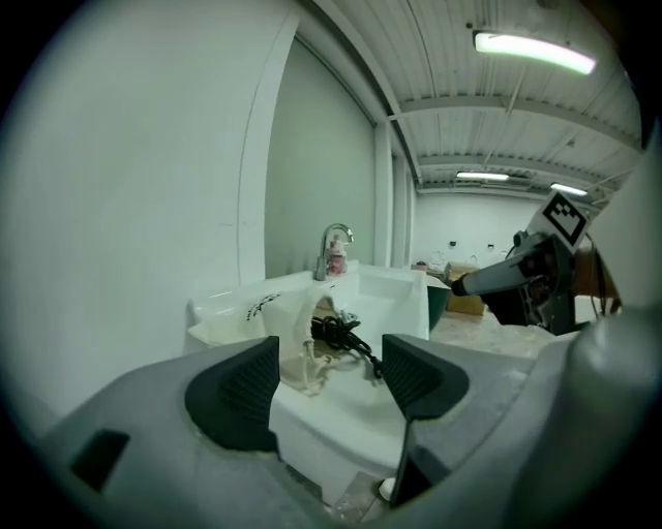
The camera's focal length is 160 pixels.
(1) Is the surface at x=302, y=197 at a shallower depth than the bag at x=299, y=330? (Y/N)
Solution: N
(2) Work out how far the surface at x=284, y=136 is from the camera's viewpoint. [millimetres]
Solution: It's about 677 mm away.
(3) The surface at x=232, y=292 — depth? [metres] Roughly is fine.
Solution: 0.42 m, roughly.
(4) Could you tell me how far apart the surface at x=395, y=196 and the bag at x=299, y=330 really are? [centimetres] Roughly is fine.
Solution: Straight line: 299 cm.
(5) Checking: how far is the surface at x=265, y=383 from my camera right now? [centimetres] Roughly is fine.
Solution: The depth is 7 cm.
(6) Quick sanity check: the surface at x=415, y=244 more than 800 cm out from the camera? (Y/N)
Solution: N
